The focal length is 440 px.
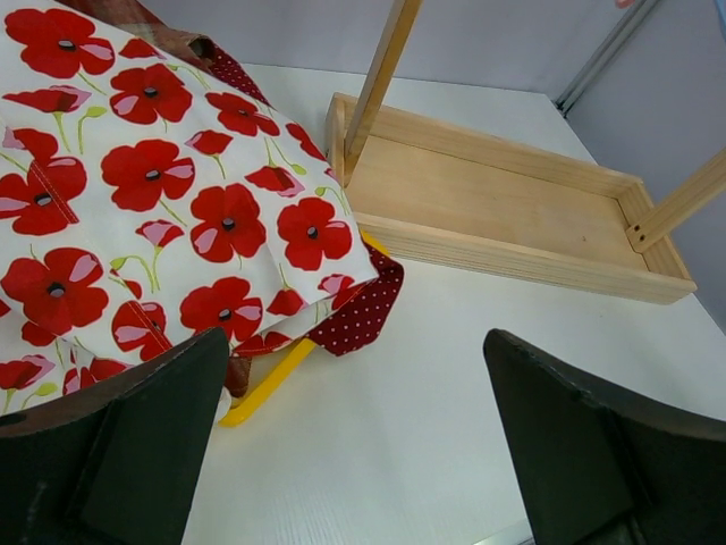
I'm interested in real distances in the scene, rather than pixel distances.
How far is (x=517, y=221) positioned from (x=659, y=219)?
0.24 metres

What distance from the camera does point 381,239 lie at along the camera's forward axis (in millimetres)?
537

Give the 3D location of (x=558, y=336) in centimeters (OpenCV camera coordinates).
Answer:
(25.8, 8.0, 58.5)

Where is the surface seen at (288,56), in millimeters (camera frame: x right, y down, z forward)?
(-120, -348, 695)

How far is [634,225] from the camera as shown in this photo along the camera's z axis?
0.73 meters

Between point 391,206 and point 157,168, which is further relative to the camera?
point 391,206

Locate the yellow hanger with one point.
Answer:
(267, 387)

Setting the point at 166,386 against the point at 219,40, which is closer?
the point at 166,386

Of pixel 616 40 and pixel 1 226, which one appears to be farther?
pixel 616 40

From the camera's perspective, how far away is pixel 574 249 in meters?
0.68

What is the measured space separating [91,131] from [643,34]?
0.95 metres

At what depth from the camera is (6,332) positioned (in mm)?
344

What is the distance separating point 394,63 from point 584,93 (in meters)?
0.69

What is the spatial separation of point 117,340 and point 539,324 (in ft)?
1.61

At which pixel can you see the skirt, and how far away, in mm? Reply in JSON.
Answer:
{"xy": [149, 193], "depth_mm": 313}

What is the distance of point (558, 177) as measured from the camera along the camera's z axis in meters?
0.76

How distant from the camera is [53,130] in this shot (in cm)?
30.1

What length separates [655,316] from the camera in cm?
67.2

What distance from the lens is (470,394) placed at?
0.49 metres
